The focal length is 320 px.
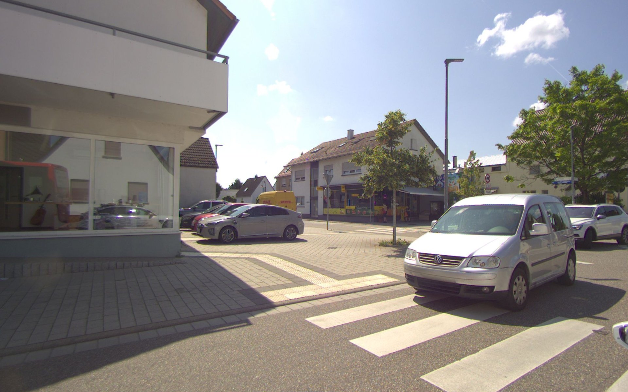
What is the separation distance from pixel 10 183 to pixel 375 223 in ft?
70.0

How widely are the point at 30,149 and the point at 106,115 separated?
199 inches

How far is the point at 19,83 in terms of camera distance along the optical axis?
234 inches

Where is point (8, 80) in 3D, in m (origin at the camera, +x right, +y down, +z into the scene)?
(-5.56, -2.04, 5.80)

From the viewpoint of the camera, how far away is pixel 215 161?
884 inches

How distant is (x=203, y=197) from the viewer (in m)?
21.8

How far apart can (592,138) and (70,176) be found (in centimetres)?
2662

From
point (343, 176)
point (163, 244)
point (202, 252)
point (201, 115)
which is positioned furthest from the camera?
point (343, 176)

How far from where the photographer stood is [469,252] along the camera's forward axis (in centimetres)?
487

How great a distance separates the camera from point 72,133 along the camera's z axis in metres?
7.68

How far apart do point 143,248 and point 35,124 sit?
11.7ft

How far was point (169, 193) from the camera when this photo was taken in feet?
29.2

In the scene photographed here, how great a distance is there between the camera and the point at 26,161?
10.7 metres

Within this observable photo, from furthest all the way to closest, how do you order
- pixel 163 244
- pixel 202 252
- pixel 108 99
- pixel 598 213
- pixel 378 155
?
pixel 598 213, pixel 378 155, pixel 202 252, pixel 163 244, pixel 108 99

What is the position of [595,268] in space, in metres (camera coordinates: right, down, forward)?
(6.81, 1.65, 7.86)

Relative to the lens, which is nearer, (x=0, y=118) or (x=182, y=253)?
(x=0, y=118)

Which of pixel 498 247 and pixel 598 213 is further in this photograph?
pixel 598 213

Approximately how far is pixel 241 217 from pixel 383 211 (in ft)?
65.1

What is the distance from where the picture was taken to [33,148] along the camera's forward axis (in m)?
10.7

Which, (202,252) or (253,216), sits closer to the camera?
(202,252)

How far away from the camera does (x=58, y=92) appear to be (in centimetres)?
643

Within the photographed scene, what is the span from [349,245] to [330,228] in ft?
26.0

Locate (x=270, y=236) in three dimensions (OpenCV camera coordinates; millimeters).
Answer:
(-1987, 1585, 13883)
